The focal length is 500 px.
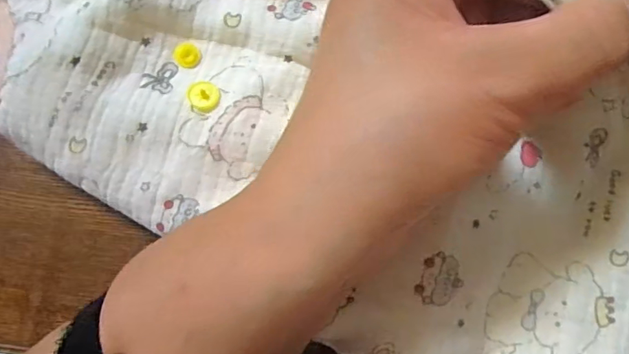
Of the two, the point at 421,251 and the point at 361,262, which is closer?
the point at 361,262

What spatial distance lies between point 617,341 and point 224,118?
6.82 inches

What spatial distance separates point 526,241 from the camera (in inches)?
7.86

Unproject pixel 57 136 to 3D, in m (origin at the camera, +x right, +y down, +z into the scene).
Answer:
(-0.099, -0.016, 0.188)

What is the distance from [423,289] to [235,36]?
0.123 metres

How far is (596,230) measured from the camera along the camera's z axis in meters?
0.204

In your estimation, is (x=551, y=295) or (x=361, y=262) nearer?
(x=361, y=262)

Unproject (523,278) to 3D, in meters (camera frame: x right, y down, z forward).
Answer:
(0.082, 0.039, 0.200)

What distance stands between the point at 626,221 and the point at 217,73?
0.567 ft

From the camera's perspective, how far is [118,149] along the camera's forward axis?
19.1 centimetres

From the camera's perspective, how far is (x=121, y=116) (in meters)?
0.190

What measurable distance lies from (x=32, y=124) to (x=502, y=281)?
191 mm

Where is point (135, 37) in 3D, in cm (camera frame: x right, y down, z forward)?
(-7.2, -5.6, 19.5)

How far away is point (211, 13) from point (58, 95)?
0.067 meters

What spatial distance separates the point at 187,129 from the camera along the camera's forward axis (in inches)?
7.59

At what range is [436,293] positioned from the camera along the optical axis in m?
0.182

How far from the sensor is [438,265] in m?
0.183

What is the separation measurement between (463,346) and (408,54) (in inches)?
4.64

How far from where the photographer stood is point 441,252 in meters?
0.183

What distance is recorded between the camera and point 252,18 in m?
0.198
